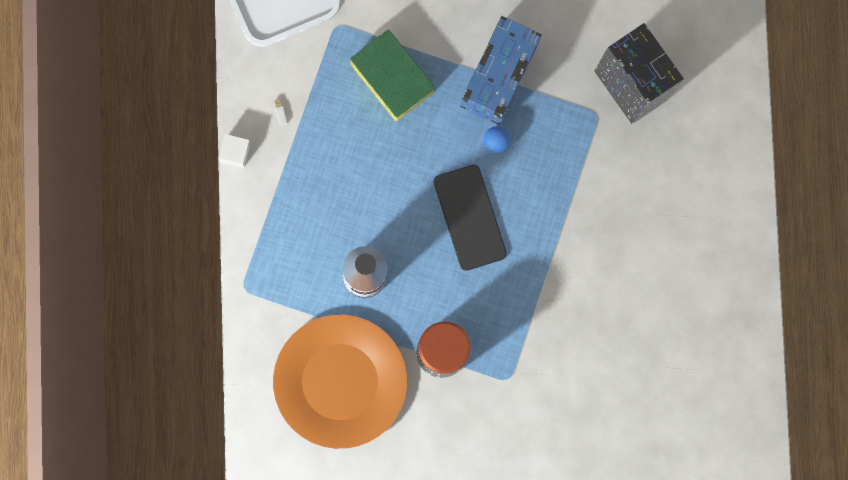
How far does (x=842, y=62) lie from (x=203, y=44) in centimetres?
117.0

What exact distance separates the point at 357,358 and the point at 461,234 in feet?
0.780

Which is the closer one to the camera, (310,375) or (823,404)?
(310,375)

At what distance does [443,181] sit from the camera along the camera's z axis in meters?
3.195

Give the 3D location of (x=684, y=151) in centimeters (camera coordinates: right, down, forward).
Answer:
(38.8, -13.2, 322.3)

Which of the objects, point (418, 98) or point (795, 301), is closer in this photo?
point (418, 98)

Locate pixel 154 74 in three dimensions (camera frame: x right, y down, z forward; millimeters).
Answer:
(-489, -300, 3929)

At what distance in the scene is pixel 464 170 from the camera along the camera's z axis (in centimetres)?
319.9

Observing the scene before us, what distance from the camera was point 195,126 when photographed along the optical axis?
392.0 centimetres

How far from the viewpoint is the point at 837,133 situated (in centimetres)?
396.0

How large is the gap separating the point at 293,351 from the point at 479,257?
30.6 cm

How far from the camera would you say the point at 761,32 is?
3.250m

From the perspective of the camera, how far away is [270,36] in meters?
3.220

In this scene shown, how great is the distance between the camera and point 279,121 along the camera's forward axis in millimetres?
3197

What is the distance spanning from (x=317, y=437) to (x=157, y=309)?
2.703 ft

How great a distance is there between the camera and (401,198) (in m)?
3.198

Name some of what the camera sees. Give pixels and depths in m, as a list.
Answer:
- phone (470, 217): 3.190 m
- plate (340, 381): 3.158 m

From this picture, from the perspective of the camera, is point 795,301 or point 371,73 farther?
point 795,301
